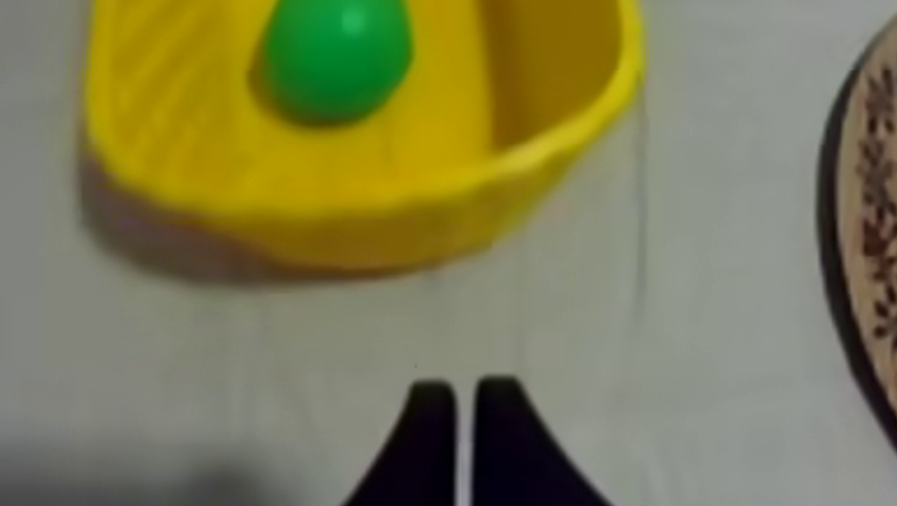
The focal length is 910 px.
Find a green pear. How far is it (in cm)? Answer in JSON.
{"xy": [334, 26], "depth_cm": 36.2}
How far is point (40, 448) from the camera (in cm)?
35.2
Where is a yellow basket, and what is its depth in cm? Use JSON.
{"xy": [369, 215], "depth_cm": 27.6}
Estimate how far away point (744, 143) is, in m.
0.41
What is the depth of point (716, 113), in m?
0.41
